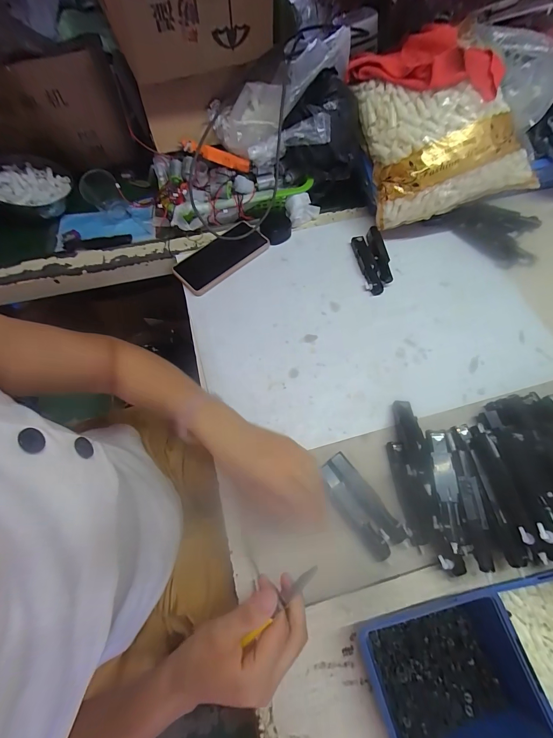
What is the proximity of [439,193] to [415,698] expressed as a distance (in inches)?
24.82

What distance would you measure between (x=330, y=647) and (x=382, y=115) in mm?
716

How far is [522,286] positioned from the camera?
525mm

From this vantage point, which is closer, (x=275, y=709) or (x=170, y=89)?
(x=275, y=709)

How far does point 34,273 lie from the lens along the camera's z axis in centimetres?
51.4

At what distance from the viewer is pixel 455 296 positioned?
53.2cm

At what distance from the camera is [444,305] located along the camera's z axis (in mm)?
525

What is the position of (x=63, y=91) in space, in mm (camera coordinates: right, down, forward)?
(-327, -426, 478)

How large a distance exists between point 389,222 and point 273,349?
30.0cm

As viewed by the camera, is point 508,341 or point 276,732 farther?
point 508,341

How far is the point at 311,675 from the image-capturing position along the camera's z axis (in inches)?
12.65

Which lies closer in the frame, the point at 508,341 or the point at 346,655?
the point at 346,655

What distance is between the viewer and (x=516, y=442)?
345 millimetres

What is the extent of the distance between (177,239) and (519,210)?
0.63 metres

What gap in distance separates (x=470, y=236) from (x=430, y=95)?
231 millimetres

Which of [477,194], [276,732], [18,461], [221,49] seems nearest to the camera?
[18,461]

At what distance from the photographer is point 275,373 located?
0.46 meters

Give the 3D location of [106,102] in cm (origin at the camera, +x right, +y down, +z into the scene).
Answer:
(-26.6, -41.6, 48.7)

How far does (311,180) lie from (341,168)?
5.6 centimetres

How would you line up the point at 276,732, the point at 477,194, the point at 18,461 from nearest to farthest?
1. the point at 18,461
2. the point at 276,732
3. the point at 477,194

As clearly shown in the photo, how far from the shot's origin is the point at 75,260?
52.8cm

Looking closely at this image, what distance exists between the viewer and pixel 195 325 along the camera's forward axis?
1.609ft

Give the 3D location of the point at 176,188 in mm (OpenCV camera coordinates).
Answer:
(-166, -297, 514)
